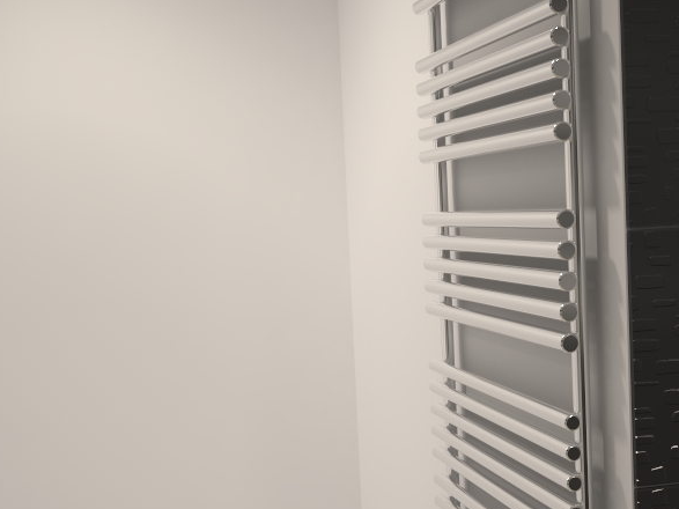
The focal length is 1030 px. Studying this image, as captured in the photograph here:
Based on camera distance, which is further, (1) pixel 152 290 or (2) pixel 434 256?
(1) pixel 152 290

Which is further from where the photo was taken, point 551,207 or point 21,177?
point 21,177

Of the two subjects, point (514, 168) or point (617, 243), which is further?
point (514, 168)

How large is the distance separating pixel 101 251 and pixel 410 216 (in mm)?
700

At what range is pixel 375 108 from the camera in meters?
2.00

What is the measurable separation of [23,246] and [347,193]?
0.70 metres

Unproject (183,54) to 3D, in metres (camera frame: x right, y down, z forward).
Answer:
(-0.33, -0.42, 2.16)

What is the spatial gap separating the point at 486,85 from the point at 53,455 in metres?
1.29

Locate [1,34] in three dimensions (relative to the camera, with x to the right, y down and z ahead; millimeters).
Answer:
(-691, -451, 2074)

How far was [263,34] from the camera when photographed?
2.20 m

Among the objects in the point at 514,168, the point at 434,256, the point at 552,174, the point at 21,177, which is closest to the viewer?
the point at 552,174

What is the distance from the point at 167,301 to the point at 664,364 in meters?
1.27

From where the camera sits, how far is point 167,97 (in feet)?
7.08

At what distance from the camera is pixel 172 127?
2.16 m

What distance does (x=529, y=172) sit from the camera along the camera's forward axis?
4.38ft

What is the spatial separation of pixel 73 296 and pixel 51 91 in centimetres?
43

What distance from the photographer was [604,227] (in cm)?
115

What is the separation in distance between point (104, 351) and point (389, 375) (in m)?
0.61

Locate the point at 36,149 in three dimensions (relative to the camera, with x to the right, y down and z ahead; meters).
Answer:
(-0.63, -0.22, 2.10)

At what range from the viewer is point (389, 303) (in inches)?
78.2

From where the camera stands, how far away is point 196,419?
220cm

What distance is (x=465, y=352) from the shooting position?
1.60 m

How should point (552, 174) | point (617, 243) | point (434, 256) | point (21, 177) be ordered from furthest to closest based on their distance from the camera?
point (21, 177)
point (434, 256)
point (552, 174)
point (617, 243)
